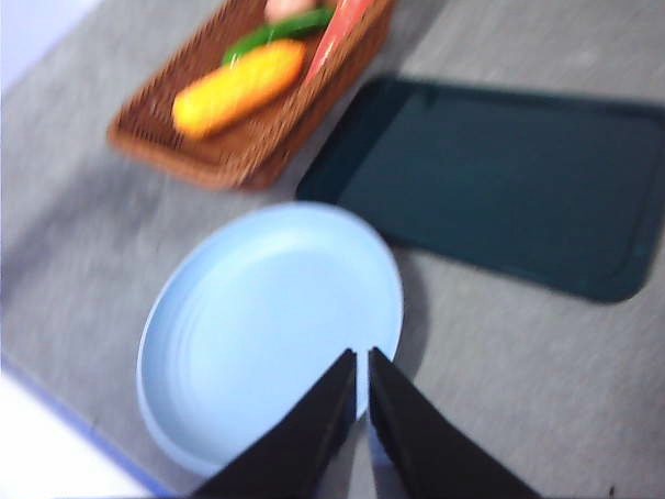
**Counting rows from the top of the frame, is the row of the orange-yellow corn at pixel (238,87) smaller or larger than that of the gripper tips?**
Smaller

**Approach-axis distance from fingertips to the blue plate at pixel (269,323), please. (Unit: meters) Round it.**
~0.22 m

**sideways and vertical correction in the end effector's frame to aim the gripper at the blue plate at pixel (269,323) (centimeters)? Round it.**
Left 7 cm, down 12 cm

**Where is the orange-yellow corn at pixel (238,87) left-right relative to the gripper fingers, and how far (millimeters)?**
Left 110 mm

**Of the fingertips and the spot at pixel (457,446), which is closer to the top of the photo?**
The fingertips

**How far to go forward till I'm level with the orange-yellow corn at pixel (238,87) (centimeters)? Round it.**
~37 cm

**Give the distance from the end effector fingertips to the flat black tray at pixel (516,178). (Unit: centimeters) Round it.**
~27 cm

